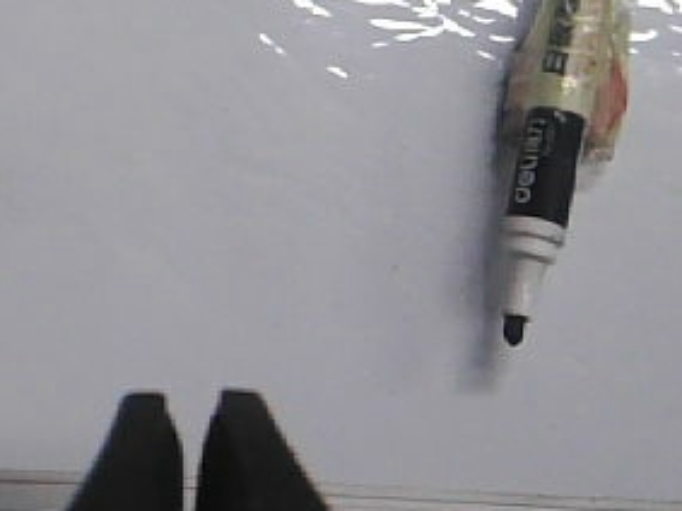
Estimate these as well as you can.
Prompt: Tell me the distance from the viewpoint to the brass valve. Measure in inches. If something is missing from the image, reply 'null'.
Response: null

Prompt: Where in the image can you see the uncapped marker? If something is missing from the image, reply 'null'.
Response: 565,80

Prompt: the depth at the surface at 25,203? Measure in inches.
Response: around 11.6 in

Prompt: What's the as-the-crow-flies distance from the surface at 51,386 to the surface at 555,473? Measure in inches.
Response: around 4.8 in

